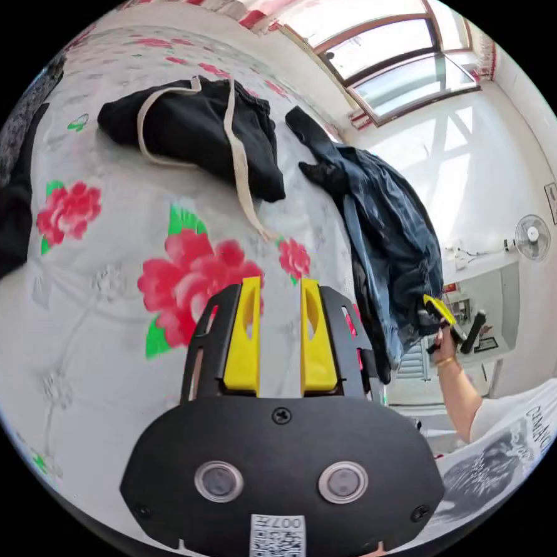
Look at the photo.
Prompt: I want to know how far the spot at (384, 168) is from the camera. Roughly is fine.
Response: Approx. 53 cm.

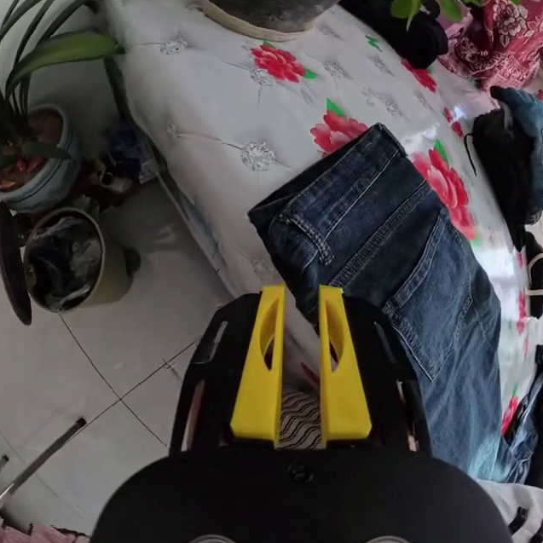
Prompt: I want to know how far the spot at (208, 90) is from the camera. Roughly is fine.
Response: Approx. 23 cm.

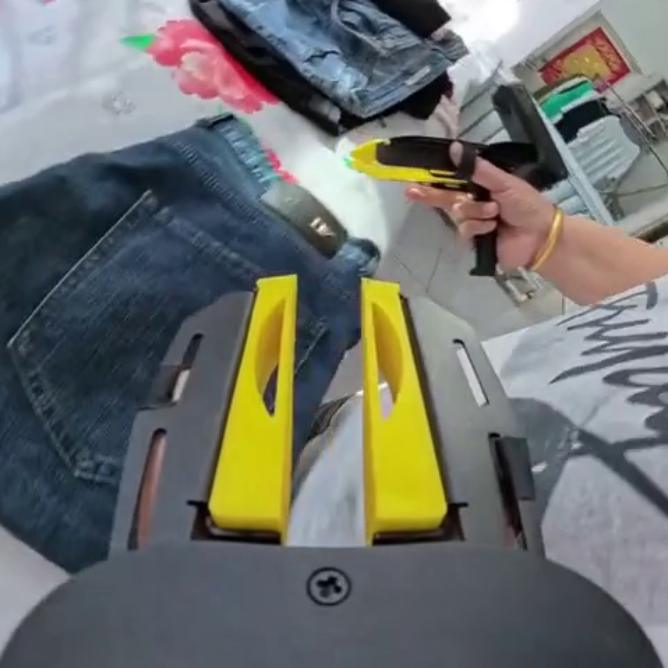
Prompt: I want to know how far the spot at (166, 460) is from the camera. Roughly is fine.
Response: Approx. 7 cm.

